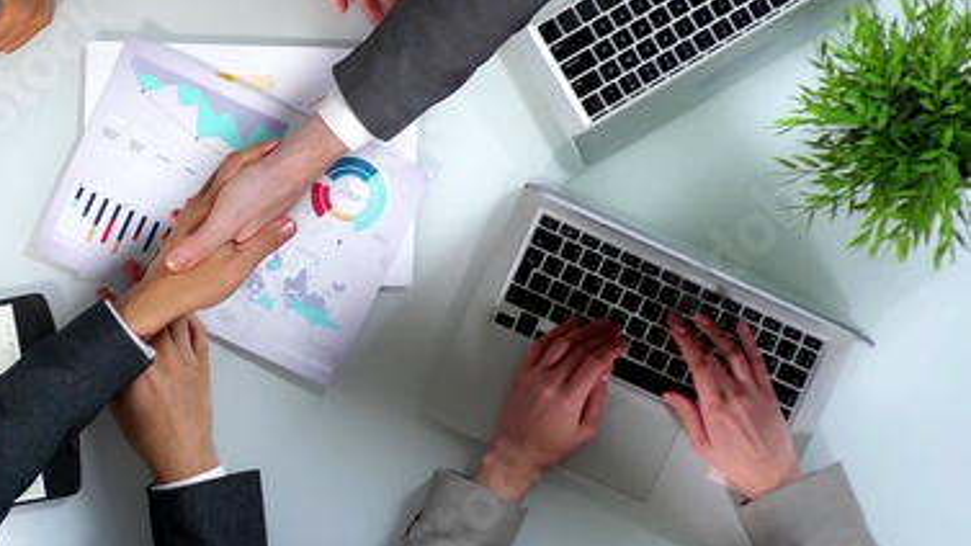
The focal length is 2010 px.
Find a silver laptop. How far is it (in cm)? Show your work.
Location: (629, 294)
Endpoints: (475, 279), (810, 433)
Size in pixels = sqrt((810 - 475)**2 + (433 - 279)**2) = 369 px
True size ~ 32.6 cm
Distance = focal length * true size / size in pixels = 2010 * 32.6 / 369 = 177.6 cm
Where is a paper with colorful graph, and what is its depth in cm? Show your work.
Location: (171, 166)
Endpoints: (83, 135), (377, 284)
Size in pixels = sqrt((377 - 83)**2 + (284 - 135)**2) = 330 px
True size ~ 29.5 cm
Distance = focal length * true size / size in pixels = 2010 * 29.5 / 330 = 179.7 cm
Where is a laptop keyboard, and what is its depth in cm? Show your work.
Location: (640, 310)
Endpoints: (516, 269), (812, 369)
Size in pixels = sqrt((812 - 516)**2 + (369 - 269)**2) = 312 px
True size ~ 27.5 cm
Distance = focal length * true size / size in pixels = 2010 * 27.5 / 312 = 177.2 cm
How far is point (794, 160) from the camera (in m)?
1.780
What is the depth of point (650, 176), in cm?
179.3
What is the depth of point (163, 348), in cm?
179.3
